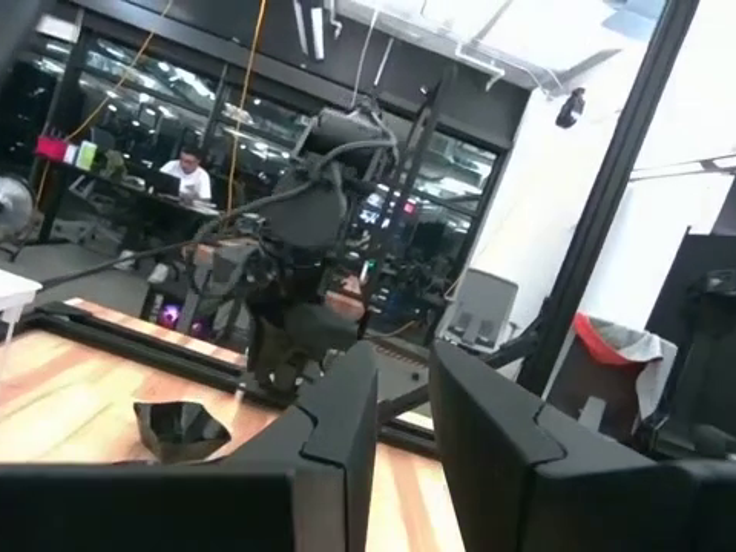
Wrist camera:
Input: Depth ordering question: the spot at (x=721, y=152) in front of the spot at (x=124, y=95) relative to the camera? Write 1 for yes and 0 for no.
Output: 1
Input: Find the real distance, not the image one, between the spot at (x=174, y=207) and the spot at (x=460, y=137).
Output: roughly 2.5 m
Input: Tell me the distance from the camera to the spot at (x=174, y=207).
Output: That's 4.0 m.
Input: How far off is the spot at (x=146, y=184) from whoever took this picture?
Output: The depth is 4.0 m.
